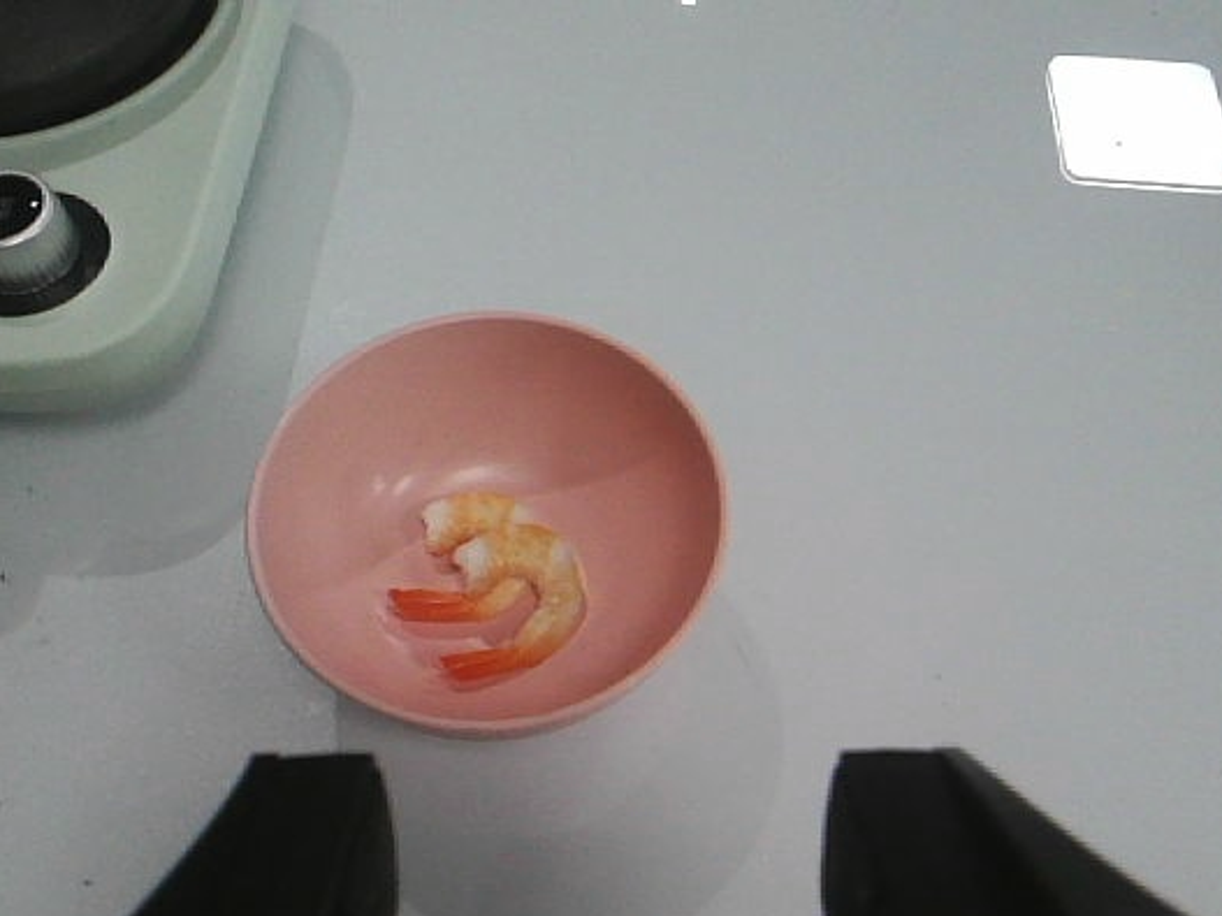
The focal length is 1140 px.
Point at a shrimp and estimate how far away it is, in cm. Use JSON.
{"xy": [529, 555], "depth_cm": 35.9}
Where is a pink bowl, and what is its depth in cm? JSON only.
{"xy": [539, 411], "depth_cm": 36.9}
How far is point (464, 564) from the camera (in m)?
0.353
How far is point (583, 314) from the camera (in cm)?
43.0
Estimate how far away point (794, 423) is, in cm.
40.8
